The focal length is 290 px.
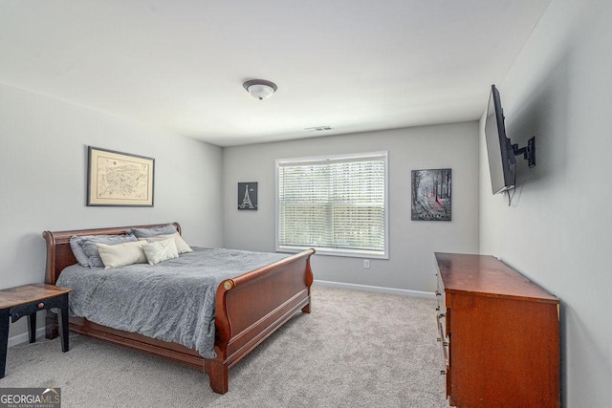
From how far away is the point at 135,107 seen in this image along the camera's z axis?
3.29 meters

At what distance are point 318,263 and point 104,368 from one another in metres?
3.00

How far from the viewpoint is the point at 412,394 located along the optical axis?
2014 millimetres

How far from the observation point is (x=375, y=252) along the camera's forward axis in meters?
4.36

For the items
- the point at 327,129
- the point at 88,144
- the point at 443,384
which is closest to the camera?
the point at 443,384

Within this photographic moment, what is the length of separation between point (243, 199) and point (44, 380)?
3.50 metres

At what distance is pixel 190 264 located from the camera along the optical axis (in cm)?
311

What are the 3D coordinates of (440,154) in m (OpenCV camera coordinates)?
(1.84, -0.68, 3.93)

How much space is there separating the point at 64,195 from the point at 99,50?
1840 mm

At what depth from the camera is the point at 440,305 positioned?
2289 mm

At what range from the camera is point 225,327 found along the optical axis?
81.3 inches

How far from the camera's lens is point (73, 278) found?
110 inches

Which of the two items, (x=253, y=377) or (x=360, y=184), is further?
(x=360, y=184)

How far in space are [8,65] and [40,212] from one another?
139cm

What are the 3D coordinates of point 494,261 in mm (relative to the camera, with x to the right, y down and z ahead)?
(1637, 497, 2494)

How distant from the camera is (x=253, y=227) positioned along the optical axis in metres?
5.18

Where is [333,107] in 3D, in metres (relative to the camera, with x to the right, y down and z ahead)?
(0.31, -1.11, 3.30)

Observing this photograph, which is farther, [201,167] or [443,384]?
[201,167]

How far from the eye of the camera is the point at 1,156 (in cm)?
264

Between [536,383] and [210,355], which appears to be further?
[210,355]

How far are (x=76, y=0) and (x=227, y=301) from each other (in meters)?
2.03

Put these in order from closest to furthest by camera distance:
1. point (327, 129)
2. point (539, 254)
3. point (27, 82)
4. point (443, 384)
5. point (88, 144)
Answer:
point (539, 254) → point (443, 384) → point (27, 82) → point (88, 144) → point (327, 129)

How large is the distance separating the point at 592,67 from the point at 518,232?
4.27 feet
